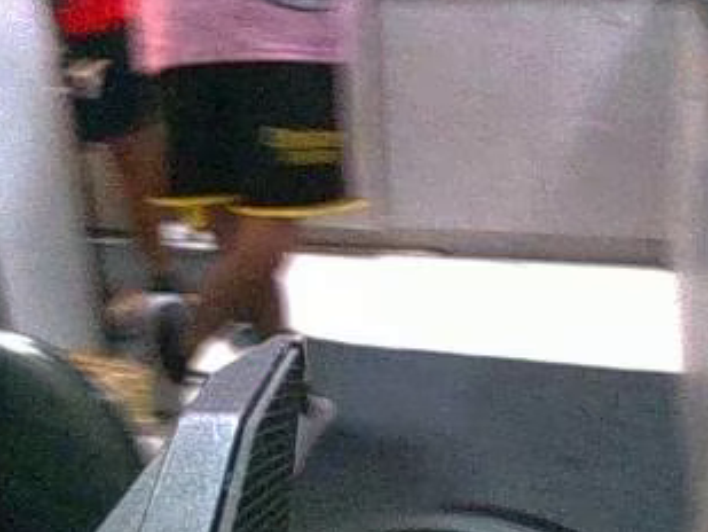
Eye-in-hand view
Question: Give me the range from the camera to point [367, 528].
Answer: approximately 54.6 cm

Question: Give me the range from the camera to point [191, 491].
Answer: approximately 8.1 cm

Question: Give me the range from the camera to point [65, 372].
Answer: approximately 51.0 cm

